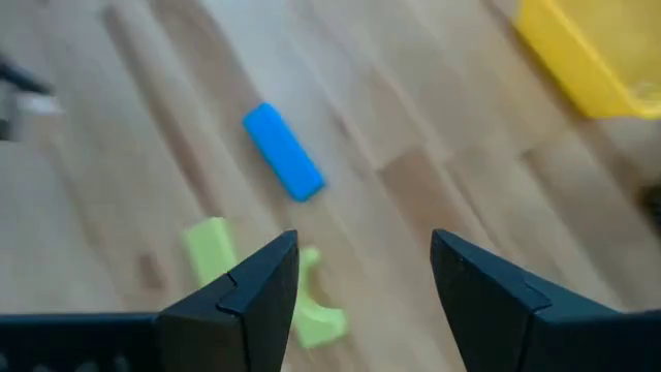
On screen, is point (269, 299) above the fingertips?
No
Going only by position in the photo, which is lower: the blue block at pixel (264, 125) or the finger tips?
The finger tips
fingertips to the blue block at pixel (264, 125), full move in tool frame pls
Left 6.2cm, then up 1.2cm, then forward 15.0cm
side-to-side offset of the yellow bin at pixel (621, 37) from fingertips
Right 19.1cm
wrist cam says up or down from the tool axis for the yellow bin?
Up
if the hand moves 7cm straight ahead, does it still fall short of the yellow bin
Yes
